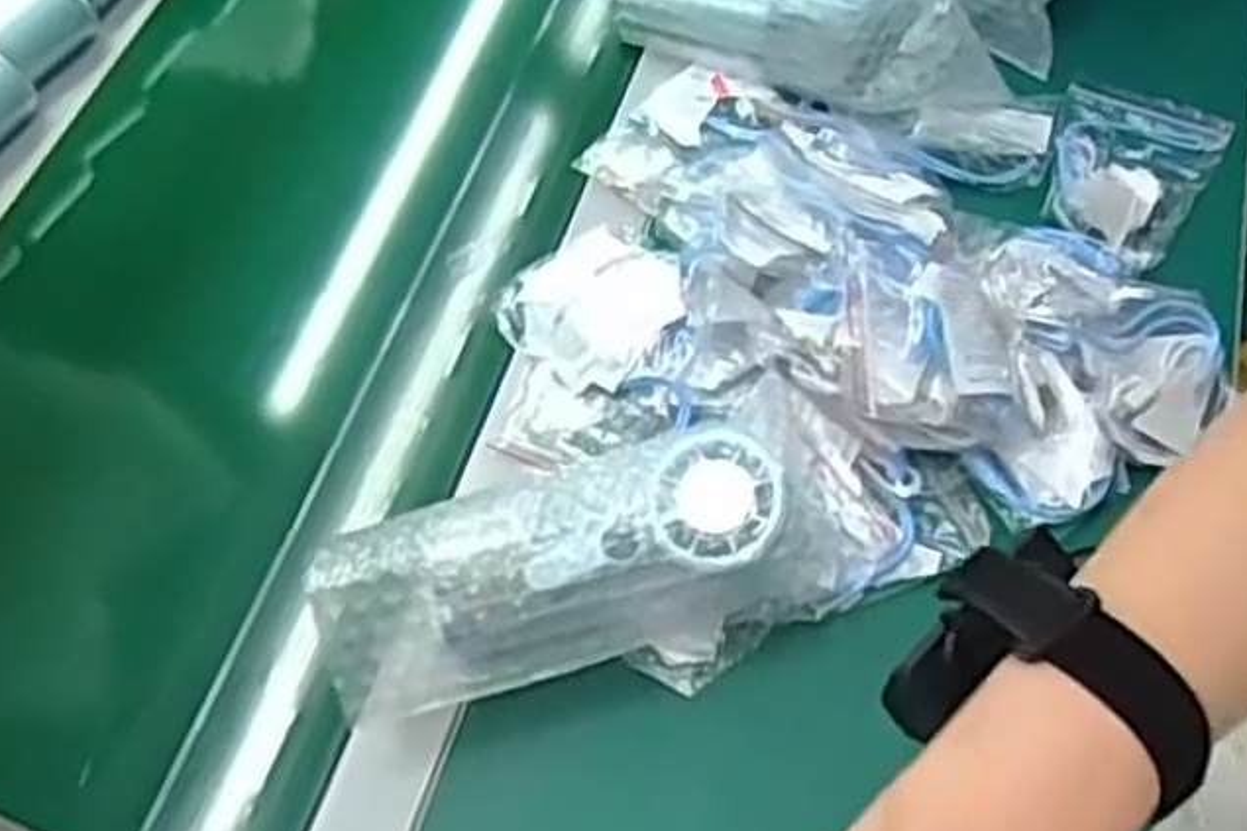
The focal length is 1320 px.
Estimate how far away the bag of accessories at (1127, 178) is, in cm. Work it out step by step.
Opposite edges: (1216, 116), (1139, 271)
True span ~ 9.0 cm
Apparent span = sqrt((1216 - 1139)**2 + (271 - 116)**2) = 173 px
Distance from the camera = focal length * true span / apparent span = 1320 * 9.0 / 173 = 68.7 cm
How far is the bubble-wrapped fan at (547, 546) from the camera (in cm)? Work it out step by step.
Opposite edges: (326, 665), (817, 481)
True span ~ 21.4 cm
Apparent span = sqrt((817 - 326)**2 + (665 - 481)**2) = 524 px
Distance from the camera = focal length * true span / apparent span = 1320 * 21.4 / 524 = 53.9 cm
